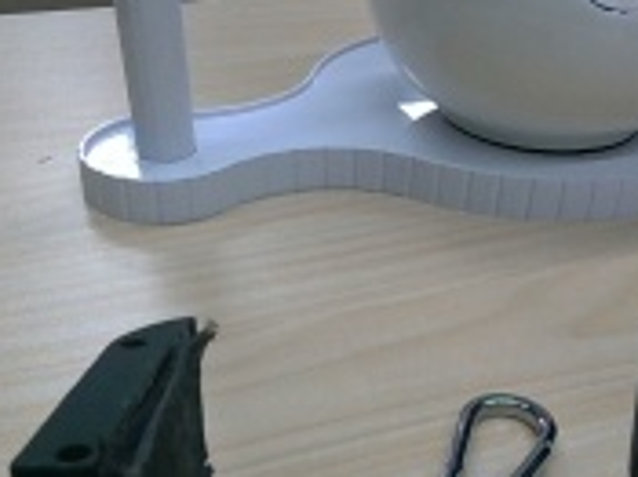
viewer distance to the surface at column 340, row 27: 0.44 meters
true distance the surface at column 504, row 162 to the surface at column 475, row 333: 0.08 meters
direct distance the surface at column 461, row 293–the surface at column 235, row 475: 0.09 meters
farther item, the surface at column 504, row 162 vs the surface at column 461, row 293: the surface at column 504, row 162
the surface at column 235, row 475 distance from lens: 0.16 meters
